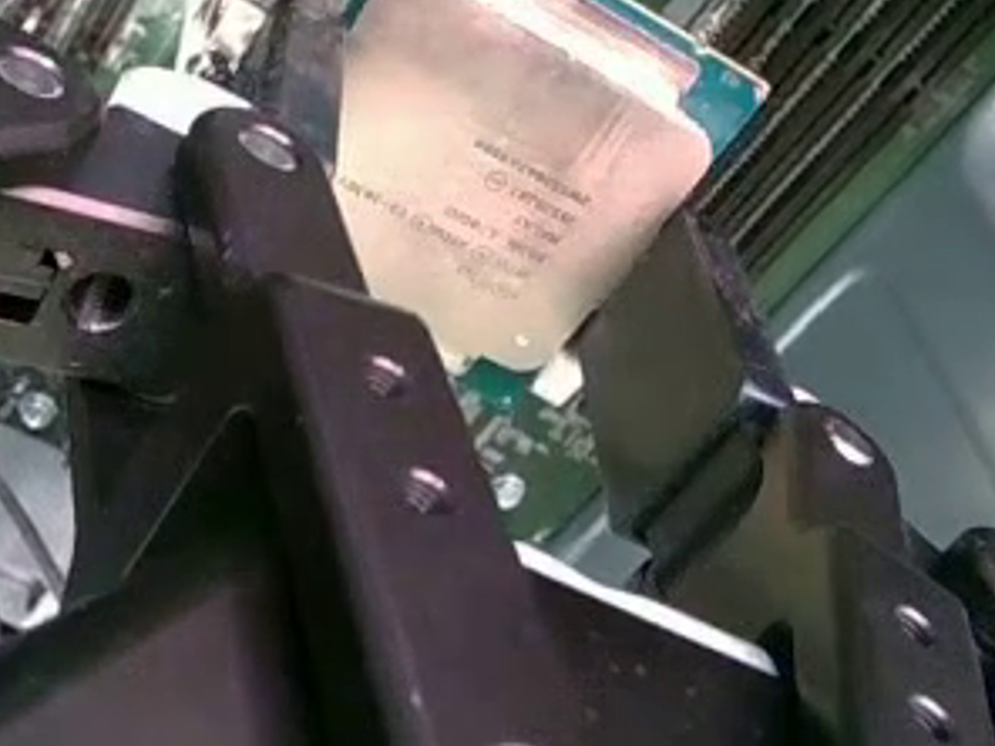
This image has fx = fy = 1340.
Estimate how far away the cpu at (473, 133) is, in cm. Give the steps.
Physical span ≈ 4.1 cm
Edge pixels: (342, 51), (647, 241)
Span in pixels = √((647 - 342)² + (241 - 51)²) = 359 px
Depth = focal length · physical span / span in pixels = 1340 · 4.1 / 359 = 15.3 cm
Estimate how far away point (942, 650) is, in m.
0.092
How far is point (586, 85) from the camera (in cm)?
14.2
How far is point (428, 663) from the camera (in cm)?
6.6
